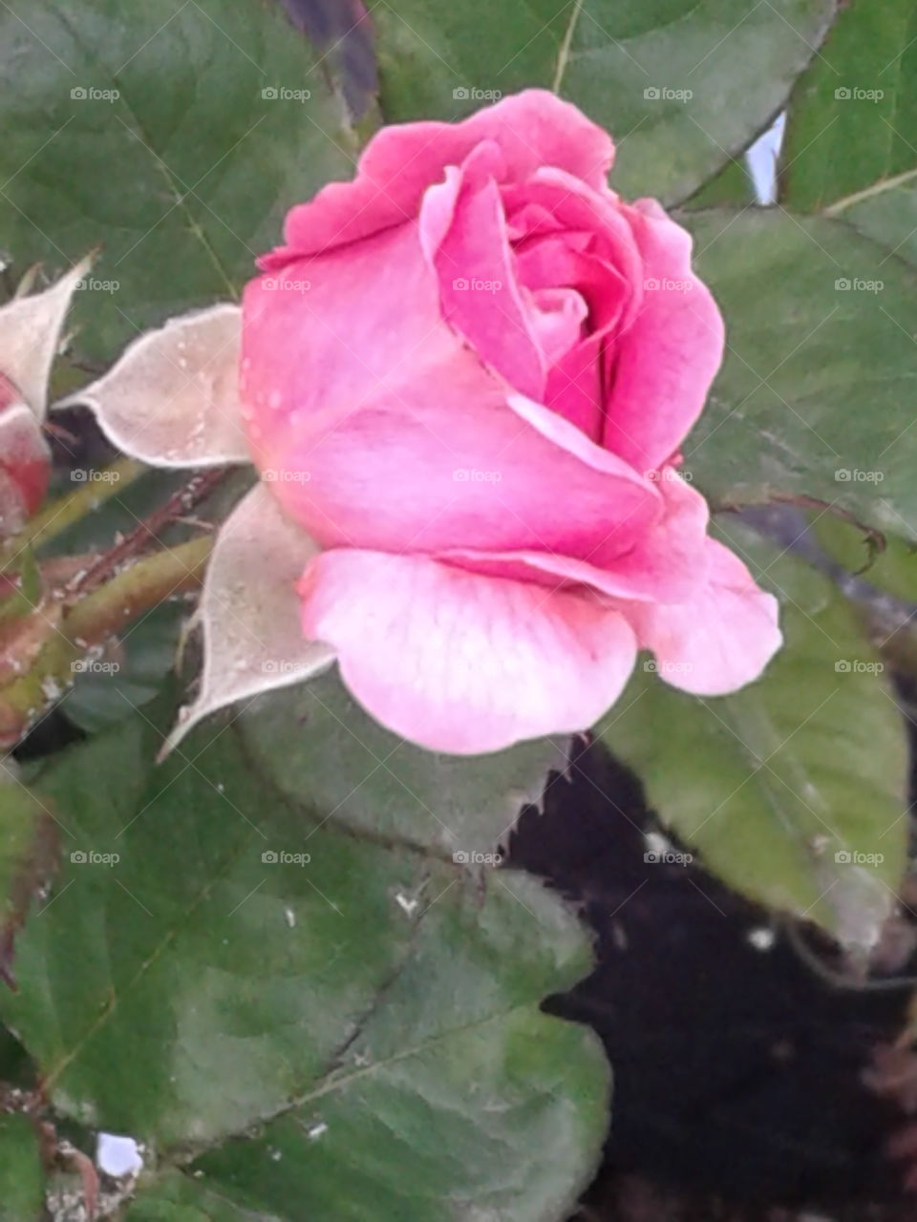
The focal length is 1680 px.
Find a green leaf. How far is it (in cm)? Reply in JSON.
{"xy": [390, 772], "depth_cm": 19.0}
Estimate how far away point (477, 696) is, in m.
0.144
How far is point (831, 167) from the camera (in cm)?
22.5
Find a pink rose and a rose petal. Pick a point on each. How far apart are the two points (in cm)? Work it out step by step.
Pink rose: at (496, 432), depth ≈ 14.6 cm
Rose petal: at (413, 420), depth ≈ 15.0 cm
Gap in the image plane ≈ 0.8 cm
Depth gap = 15.0 - 14.6 = 0.4 cm
Distance = √(gap in the image plane² + depth gap²) = √(0.8² + 0.4²) = 0.9 cm
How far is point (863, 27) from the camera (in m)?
0.213
